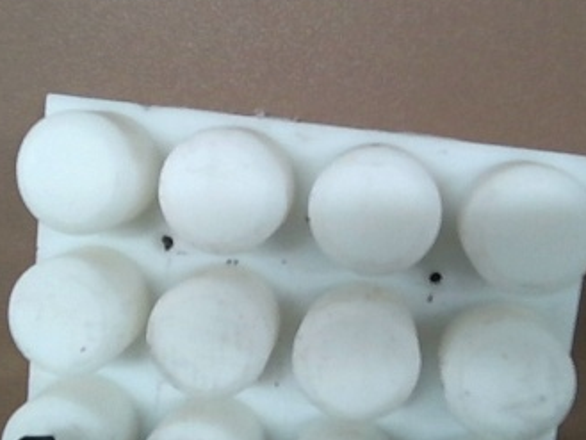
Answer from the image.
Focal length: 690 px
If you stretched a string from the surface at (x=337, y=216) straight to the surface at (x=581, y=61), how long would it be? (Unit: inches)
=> 2.6
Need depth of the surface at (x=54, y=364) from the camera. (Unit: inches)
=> 6.0
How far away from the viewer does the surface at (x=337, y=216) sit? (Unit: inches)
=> 5.5
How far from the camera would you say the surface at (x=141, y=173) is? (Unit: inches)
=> 5.9
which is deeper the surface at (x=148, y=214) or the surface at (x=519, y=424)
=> surface at (x=148, y=214)
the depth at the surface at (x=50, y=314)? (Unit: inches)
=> 5.9
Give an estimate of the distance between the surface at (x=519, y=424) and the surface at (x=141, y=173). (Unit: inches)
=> 3.7
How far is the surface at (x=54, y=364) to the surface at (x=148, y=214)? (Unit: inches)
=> 1.5
